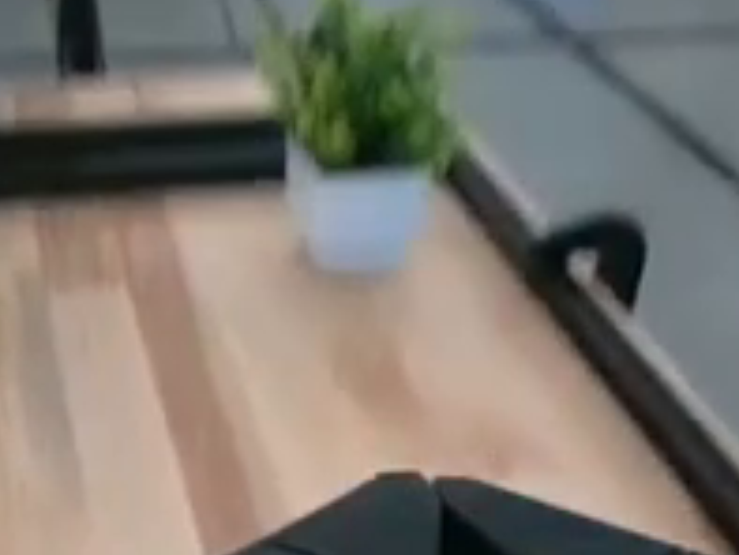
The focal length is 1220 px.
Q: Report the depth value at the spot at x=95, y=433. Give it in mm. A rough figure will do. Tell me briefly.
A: Maybe 568 mm.
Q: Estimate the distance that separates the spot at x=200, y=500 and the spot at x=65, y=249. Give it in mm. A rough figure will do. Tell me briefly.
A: Roughly 227 mm.
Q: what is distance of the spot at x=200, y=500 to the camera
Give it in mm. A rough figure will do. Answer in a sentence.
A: That's 535 mm.
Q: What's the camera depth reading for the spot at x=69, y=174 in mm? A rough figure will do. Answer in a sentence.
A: That's 754 mm.
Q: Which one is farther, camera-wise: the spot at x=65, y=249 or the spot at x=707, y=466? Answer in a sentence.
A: That's the spot at x=65, y=249.
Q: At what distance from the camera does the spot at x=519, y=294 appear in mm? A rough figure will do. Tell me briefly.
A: Around 708 mm.
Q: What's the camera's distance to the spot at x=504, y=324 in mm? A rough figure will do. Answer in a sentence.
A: The spot at x=504, y=324 sits about 680 mm away.
